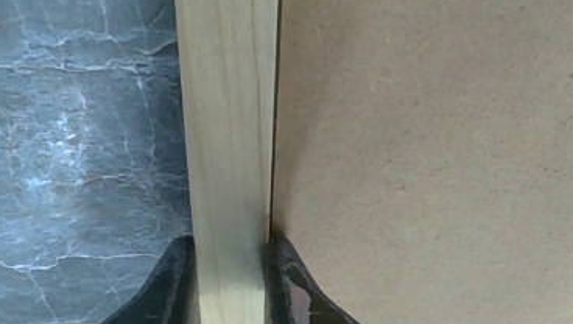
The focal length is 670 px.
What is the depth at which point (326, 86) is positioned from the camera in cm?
12.6

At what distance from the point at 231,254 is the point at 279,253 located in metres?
0.024

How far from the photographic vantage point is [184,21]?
11.1 cm

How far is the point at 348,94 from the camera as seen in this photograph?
0.128 m

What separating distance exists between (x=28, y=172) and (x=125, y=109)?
0.029 metres

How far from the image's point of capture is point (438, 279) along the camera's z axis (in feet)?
0.552

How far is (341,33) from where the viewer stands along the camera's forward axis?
11.9 cm

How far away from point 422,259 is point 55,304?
9.6cm

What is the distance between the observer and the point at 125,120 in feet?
0.440

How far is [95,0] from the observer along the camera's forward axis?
4.53 inches

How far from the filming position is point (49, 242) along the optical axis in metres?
0.158

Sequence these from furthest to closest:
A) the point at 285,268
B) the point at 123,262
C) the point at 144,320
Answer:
the point at 123,262 → the point at 285,268 → the point at 144,320

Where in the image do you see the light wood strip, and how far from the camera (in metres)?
[224, 28], 0.112 metres

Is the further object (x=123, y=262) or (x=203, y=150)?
(x=123, y=262)

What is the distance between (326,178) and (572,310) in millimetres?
83

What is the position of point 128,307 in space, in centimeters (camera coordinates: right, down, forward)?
(-2.4, 2.2, 10.1)

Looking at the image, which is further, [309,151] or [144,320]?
[309,151]

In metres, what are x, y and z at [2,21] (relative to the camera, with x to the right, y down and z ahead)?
(-0.051, -0.025, 0.117)
